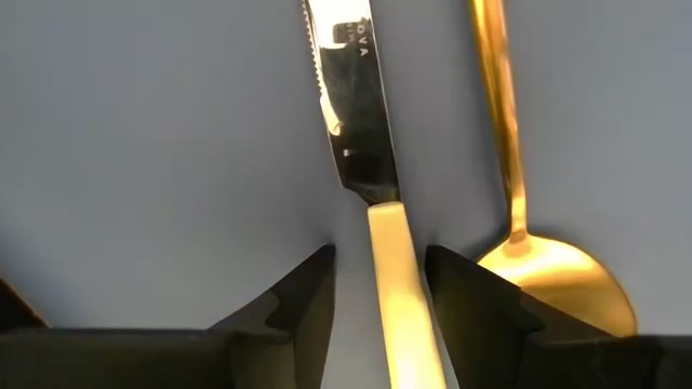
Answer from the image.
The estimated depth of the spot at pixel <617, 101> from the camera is 9.7 centimeters.
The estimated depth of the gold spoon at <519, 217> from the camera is 10.5 centimeters.
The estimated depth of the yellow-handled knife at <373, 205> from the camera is 10.7 centimeters.
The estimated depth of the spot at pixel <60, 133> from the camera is 10.5 centimeters.
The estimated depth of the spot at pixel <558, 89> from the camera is 9.6 centimeters.
